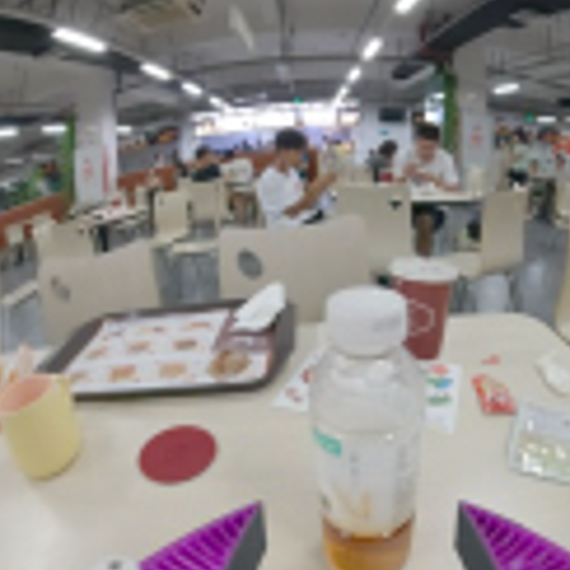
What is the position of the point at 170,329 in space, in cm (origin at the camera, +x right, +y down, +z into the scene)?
(-20.4, 7.1, 70.2)

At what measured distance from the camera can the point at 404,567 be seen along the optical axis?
0.240m

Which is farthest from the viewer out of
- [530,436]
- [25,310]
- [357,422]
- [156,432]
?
[25,310]

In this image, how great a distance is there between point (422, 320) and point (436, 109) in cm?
772.0

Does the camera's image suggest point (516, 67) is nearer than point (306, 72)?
Yes

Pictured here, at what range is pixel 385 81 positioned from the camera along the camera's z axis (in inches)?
299.98

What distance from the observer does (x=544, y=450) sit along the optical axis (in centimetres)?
32.6

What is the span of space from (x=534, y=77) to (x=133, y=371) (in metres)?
8.760

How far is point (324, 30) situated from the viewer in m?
6.053

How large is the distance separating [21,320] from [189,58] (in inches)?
207.12

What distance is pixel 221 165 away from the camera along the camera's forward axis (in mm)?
5334

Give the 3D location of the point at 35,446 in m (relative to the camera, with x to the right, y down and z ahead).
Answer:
(-0.281, 0.153, 0.353)

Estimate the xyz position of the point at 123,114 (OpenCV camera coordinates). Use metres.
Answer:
(-3.478, -3.658, 7.503)

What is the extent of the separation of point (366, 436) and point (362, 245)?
820mm

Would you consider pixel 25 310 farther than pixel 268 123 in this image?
No

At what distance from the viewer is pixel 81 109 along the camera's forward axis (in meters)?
6.248

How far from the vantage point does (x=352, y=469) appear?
198 mm

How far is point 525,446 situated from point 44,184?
843.0 centimetres

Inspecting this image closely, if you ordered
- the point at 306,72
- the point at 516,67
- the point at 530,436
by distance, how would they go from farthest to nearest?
the point at 306,72 → the point at 516,67 → the point at 530,436

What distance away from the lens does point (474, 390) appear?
45.3 cm

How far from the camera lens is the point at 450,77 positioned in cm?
621.6

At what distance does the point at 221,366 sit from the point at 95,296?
55.3cm

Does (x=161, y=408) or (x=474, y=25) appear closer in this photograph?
(x=161, y=408)
